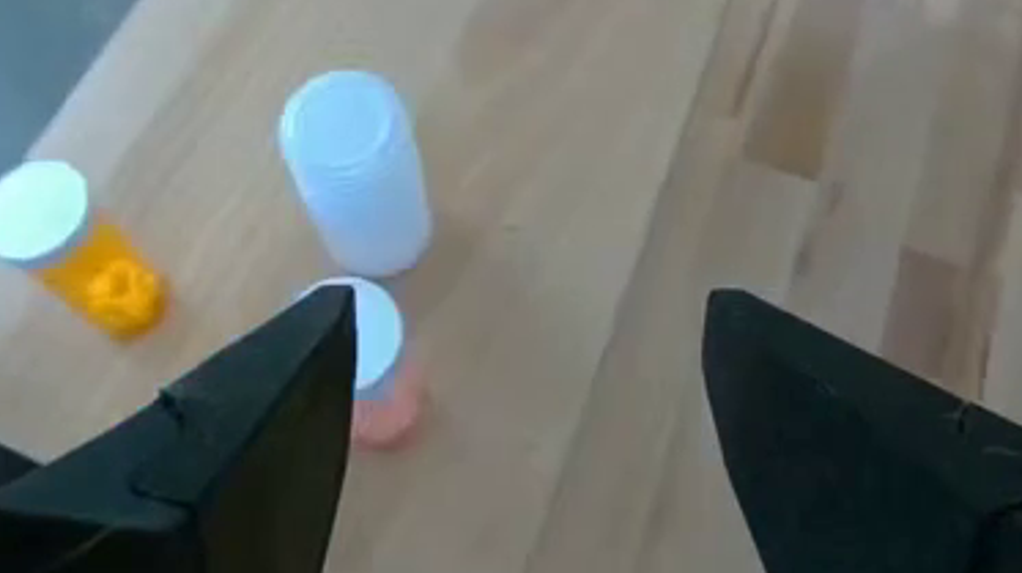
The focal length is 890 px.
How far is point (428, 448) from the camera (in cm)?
23.6
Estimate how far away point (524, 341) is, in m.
0.25
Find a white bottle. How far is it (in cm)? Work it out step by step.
Pixel: (346, 143)
Endpoints: (298, 194), (418, 154)
Span in pixels = √((418 − 298)² + (194 − 154)²) = 126 px
Physical span ≈ 3.1 cm
Distance from the camera = focal length × physical span ÷ span in pixels = 890 × 3.1 ÷ 126 = 21.9 cm
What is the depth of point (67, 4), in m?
1.61
